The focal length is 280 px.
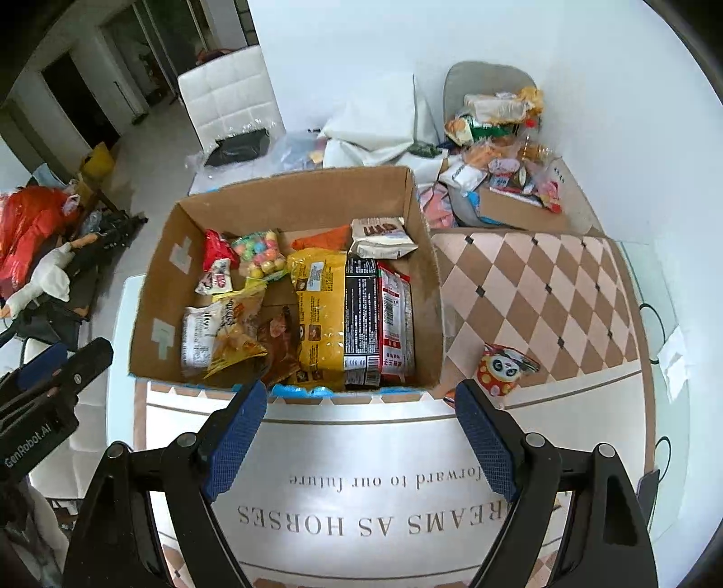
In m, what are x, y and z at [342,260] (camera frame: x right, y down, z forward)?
(-0.019, -0.054, 0.314)

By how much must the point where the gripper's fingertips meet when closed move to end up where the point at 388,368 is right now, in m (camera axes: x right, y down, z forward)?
(0.028, 0.025, 0.153)

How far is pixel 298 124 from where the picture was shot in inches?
34.16

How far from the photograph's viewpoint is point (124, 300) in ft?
1.299

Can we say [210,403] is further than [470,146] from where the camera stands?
No

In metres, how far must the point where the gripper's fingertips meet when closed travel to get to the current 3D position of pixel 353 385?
0.175

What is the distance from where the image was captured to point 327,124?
774mm

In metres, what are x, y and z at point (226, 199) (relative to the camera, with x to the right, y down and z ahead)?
(-0.180, -0.148, 0.326)

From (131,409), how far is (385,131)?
96.4 cm

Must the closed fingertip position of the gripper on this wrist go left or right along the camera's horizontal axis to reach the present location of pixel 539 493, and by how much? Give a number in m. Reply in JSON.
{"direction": "right", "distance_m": 0.045}

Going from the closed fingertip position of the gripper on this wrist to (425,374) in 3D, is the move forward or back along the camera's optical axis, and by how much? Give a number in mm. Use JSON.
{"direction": "forward", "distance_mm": 138}

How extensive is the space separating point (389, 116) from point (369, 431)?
2.906 feet

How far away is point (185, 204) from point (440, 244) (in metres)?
0.375

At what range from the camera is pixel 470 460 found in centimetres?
27.9

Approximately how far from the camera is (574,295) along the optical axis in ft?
1.117

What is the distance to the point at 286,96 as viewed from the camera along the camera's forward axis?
754 mm

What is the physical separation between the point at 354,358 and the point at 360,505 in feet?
0.589

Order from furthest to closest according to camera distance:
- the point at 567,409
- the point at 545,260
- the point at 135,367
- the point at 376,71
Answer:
1. the point at 376,71
2. the point at 545,260
3. the point at 567,409
4. the point at 135,367

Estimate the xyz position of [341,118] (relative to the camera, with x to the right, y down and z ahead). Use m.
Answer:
(-0.059, -0.620, 0.757)

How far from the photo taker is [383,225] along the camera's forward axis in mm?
334

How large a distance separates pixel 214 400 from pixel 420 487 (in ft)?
0.931

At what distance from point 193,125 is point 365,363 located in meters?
1.267

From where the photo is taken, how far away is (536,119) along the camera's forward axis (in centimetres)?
61.7

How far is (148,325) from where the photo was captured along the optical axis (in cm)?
27.3

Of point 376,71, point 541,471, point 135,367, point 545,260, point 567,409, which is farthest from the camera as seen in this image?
point 376,71

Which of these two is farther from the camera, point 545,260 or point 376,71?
point 376,71

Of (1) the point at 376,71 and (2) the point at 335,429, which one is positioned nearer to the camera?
(2) the point at 335,429
